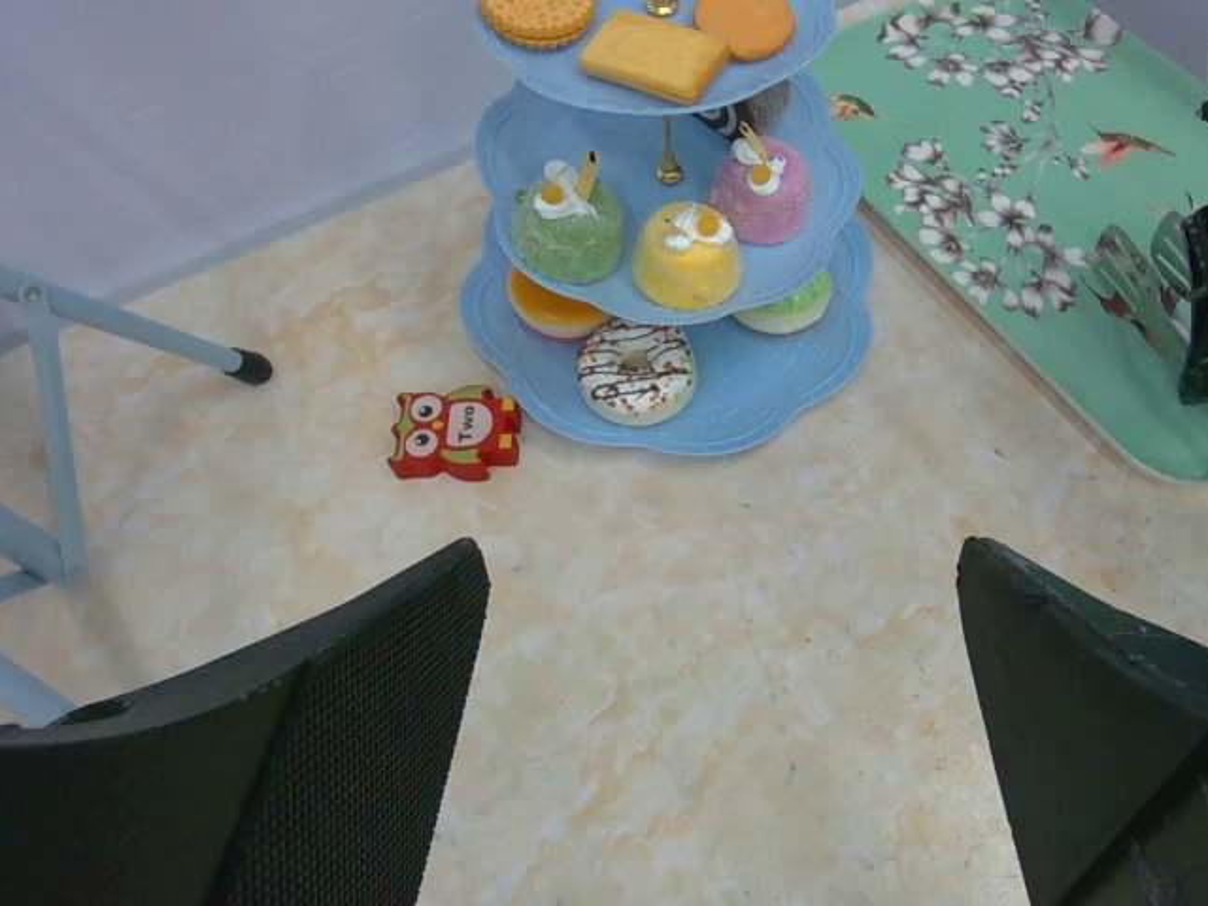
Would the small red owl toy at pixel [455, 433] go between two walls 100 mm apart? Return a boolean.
true

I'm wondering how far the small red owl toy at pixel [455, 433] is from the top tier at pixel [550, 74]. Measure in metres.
0.208 m

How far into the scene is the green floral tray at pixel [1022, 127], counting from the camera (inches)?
24.7 in

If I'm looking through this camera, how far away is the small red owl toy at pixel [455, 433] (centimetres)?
46.0 cm

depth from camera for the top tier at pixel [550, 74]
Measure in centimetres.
33.3 cm

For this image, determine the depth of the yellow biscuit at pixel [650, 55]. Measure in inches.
12.9 in

